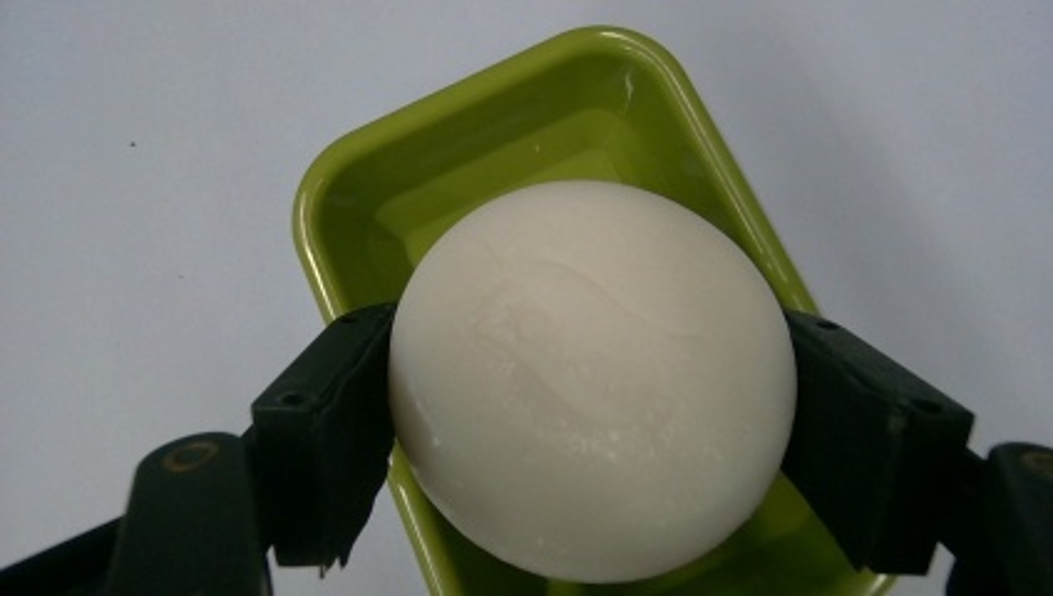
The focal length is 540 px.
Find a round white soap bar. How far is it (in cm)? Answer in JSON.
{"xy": [594, 383], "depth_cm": 6.7}
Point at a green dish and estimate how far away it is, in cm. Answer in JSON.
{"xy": [582, 110], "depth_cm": 13.1}
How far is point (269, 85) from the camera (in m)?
0.164
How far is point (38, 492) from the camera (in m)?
0.151
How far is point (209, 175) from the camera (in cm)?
16.1
